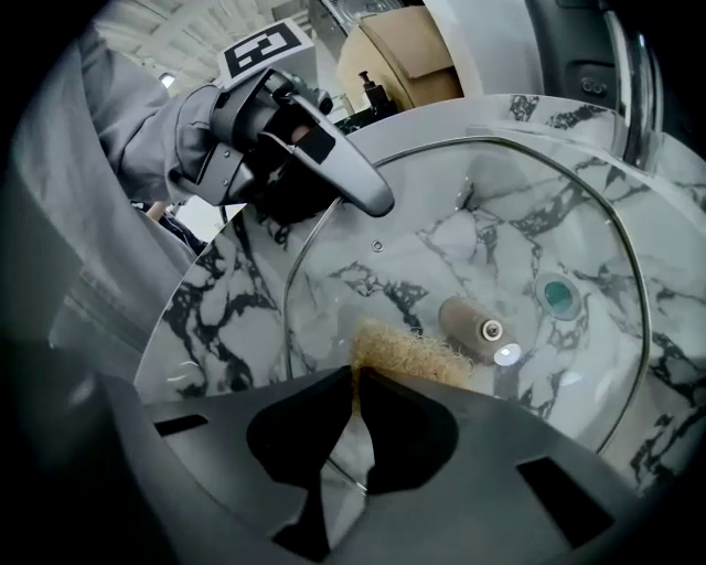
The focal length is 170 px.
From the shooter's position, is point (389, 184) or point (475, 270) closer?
point (475, 270)

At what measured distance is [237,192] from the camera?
0.344 ft

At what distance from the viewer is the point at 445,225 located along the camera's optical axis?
24.0cm

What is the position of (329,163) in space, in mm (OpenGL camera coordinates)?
(-18, 78, -91)

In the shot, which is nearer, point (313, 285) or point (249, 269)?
point (249, 269)

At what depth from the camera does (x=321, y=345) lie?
0.652 feet

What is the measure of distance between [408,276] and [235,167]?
21.2 cm

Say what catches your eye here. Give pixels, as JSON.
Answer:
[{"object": "glass lid", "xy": [496, 233]}, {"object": "green sink drain", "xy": [559, 295]}]

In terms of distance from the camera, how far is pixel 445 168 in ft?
0.64

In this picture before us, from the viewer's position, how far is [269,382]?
10.6 centimetres

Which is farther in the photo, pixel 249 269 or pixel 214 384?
pixel 249 269

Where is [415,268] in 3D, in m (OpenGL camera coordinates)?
(0.077, 0.023, -0.214)

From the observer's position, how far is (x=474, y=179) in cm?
20.4

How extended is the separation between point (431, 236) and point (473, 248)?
66 millimetres

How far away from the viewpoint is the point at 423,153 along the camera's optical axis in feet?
0.58

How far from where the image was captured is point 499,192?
0.17 m

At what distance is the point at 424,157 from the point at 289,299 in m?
0.25

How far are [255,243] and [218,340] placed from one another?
0.404 feet
